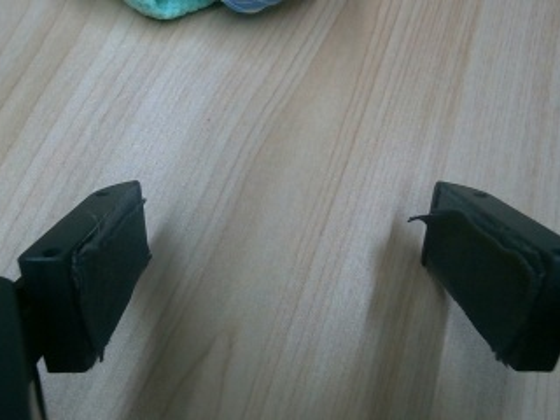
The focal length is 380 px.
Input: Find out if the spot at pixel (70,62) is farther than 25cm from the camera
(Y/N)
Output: N
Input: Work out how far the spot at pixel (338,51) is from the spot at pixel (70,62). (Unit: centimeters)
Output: 8.9cm
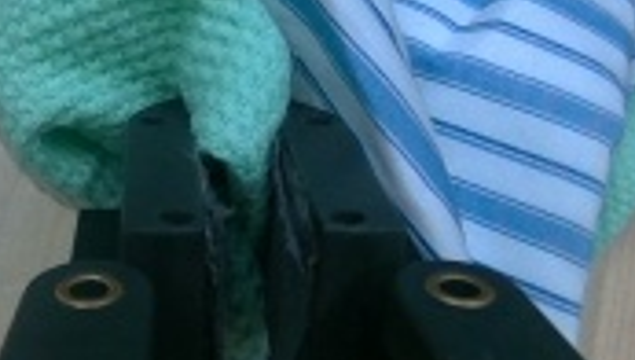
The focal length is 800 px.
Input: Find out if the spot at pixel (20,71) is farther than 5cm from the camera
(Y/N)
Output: Y
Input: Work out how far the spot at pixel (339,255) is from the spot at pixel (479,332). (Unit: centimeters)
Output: 1.5cm
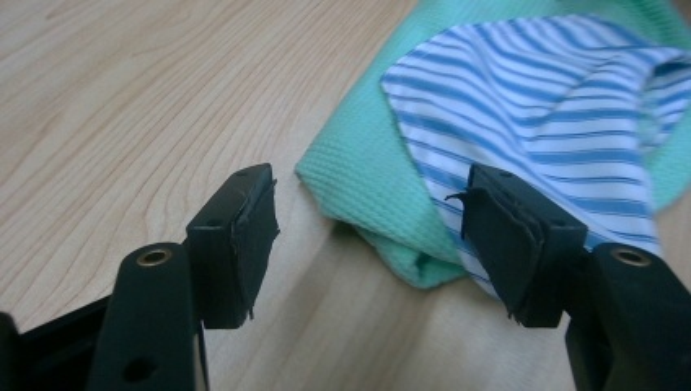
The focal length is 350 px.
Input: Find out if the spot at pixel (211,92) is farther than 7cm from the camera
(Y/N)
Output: Y
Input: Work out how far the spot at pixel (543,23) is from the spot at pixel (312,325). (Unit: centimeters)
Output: 16.1cm
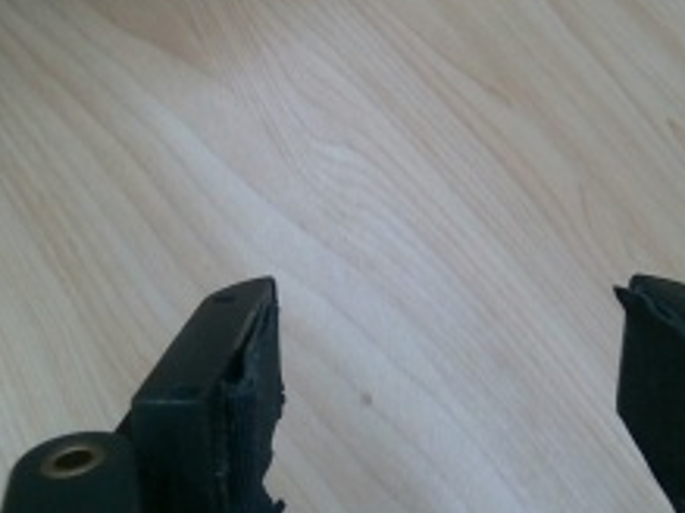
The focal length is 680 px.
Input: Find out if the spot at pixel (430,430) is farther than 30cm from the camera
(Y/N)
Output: N
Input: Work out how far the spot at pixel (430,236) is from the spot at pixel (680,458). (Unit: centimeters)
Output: 16.3cm
